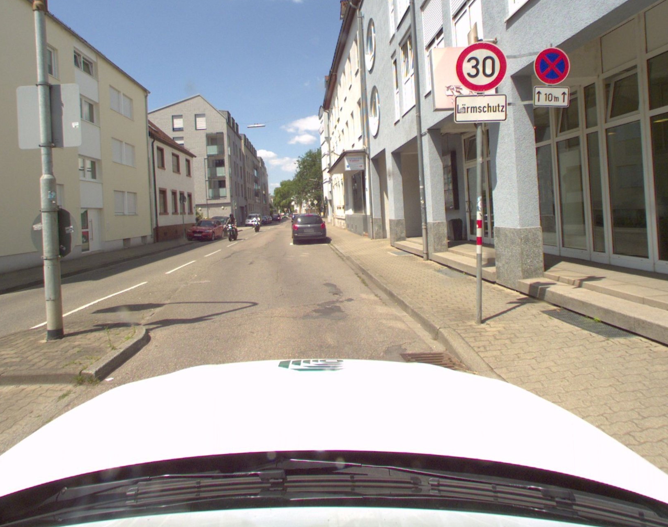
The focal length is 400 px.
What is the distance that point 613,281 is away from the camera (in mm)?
5612

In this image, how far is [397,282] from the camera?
8.04 m

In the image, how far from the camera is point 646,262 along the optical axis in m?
6.15

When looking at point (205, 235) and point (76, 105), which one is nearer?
point (76, 105)

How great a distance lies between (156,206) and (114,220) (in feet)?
17.9

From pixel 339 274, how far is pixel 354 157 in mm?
10018

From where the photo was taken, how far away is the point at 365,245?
16.5 m

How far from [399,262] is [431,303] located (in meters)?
4.86

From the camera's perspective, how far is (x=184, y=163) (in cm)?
3115

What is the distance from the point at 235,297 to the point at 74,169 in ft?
44.3

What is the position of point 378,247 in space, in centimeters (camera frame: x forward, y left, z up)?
(1548, -164, 64)

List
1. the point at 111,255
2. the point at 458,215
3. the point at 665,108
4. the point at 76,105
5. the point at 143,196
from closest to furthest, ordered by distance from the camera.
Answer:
the point at 76,105, the point at 665,108, the point at 458,215, the point at 111,255, the point at 143,196

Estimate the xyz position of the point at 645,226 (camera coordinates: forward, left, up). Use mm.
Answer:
(6058, -4452, 552)

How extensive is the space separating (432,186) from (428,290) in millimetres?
4108

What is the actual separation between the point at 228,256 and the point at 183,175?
764 inches

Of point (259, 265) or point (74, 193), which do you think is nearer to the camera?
point (259, 265)

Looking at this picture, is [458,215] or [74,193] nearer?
[458,215]

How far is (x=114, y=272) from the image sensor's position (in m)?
12.5

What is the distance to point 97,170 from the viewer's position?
59.9 ft

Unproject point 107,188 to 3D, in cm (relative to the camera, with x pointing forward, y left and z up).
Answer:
(1884, 1139, 367)

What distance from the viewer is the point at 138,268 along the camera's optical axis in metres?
13.1

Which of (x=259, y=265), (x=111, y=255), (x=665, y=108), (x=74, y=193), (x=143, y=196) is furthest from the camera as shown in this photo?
(x=143, y=196)

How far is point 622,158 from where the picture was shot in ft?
35.8
